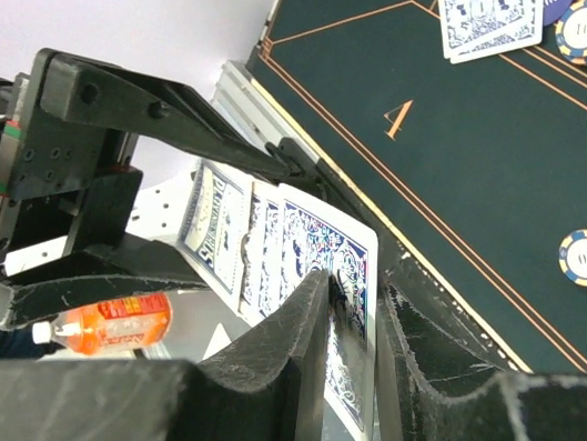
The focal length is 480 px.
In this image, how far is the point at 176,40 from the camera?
68.0 centimetres

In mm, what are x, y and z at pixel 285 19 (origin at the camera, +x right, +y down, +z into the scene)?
(-8, -259, 627)

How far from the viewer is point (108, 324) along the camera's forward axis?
0.798m

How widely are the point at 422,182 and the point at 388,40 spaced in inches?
6.12

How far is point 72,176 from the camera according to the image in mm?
224

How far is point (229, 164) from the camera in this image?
0.817 ft

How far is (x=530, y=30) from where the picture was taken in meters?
0.365

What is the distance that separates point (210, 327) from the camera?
2.556 feet

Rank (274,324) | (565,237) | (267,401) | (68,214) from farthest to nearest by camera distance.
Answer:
1. (565,237)
2. (68,214)
3. (274,324)
4. (267,401)

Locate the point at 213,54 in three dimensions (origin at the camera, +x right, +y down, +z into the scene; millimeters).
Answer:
(-114, -241, 722)

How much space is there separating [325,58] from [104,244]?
1.281ft

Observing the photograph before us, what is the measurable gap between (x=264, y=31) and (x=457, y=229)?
423mm

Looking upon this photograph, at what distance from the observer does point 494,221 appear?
399 mm

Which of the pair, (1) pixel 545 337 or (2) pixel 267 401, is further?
(1) pixel 545 337

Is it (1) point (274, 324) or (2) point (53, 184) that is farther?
(2) point (53, 184)

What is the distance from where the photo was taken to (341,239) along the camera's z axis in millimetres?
157

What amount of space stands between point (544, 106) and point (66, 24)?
54.5 centimetres

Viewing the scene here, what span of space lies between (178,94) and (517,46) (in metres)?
0.280

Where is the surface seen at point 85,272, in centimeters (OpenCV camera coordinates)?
(-9.6, 2.4, 23.7)

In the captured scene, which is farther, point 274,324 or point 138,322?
point 138,322

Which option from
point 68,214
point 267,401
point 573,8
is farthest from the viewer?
point 573,8

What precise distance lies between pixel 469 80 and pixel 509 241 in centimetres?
14.8

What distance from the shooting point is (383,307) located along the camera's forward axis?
0.376 feet
